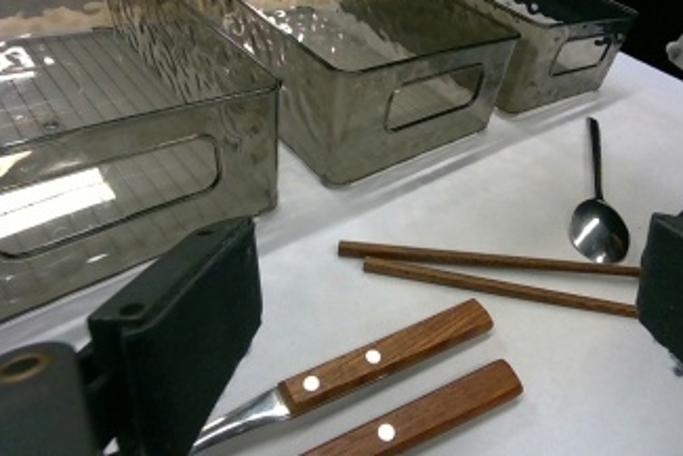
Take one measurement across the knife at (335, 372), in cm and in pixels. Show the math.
Actual size: about 1.4 cm
Edge pixels: (330, 359), (345, 394)
Size in pixels = sqrt((345 - 330)^2 + (394 - 359)^2) = 38 px
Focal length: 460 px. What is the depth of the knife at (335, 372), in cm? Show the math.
Depth = focal length * actual size / size in pixels = 460 * 1.4 / 38 = 16.9 cm
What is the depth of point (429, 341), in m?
0.195
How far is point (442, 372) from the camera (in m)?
0.194
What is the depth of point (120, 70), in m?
0.322
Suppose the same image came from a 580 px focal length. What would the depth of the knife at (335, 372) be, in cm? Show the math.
Depth = focal length * actual size / size in pixels = 580 * 1.4 / 38 = 21.4 cm
